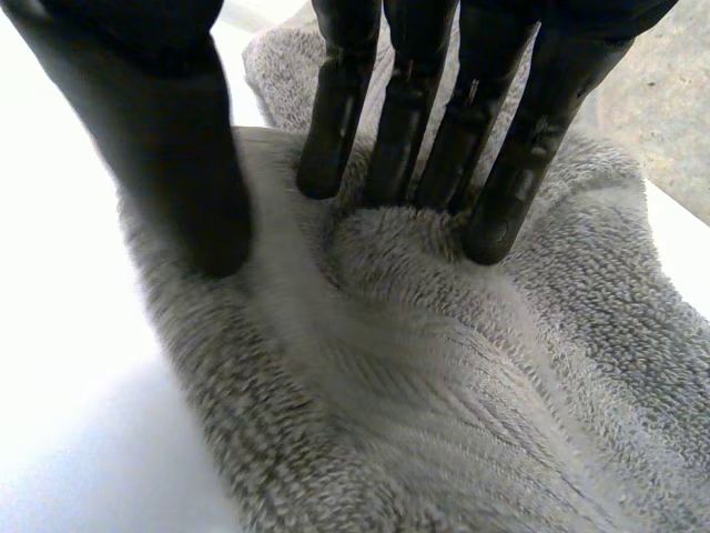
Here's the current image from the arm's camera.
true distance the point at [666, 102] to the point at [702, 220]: 17.4 centimeters
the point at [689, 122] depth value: 58.9 centimeters
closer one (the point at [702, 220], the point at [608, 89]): the point at [702, 220]
